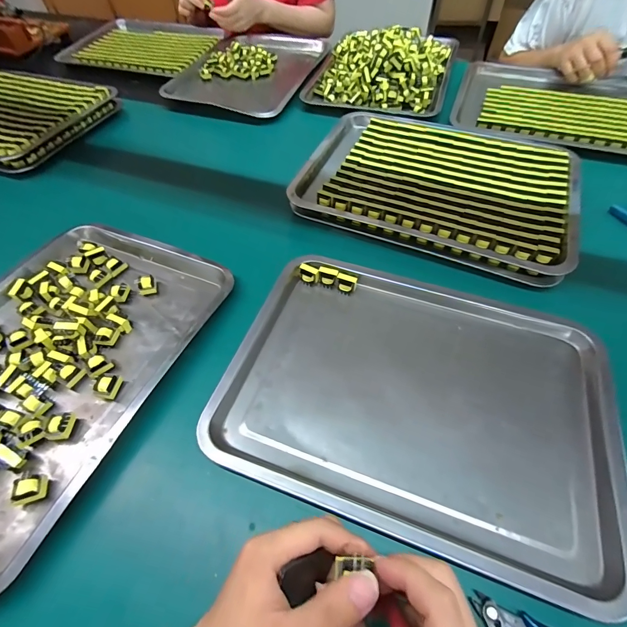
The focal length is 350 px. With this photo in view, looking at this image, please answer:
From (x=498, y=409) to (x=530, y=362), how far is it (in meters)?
0.072

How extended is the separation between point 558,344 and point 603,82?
2.394 feet

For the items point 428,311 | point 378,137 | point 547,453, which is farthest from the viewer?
point 378,137

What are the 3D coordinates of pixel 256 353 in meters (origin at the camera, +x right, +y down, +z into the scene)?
(-0.066, 0.046, 0.404)

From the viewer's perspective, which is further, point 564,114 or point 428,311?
point 564,114

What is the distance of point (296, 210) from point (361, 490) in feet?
1.314

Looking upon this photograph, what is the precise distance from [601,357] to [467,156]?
0.354 metres

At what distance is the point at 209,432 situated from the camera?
1.118 ft

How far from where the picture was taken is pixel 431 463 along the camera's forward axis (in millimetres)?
332

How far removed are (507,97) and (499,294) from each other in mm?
392

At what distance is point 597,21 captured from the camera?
0.751 m

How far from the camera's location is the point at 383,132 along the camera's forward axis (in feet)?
1.971

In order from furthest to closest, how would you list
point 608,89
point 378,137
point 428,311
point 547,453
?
point 608,89 → point 378,137 → point 428,311 → point 547,453

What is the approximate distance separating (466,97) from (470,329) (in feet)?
1.894

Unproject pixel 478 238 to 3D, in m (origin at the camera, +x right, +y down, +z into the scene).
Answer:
(0.214, -0.097, 0.457)

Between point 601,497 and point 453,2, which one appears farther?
point 453,2

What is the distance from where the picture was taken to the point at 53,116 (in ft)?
2.224

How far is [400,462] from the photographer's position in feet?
1.094

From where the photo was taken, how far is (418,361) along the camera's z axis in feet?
1.310

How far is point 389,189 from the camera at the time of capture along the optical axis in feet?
1.695

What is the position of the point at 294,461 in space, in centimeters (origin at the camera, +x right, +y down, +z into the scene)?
(-1.8, 14.2, 33.9)

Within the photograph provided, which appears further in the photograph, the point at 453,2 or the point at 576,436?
the point at 453,2

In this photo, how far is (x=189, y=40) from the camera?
944mm
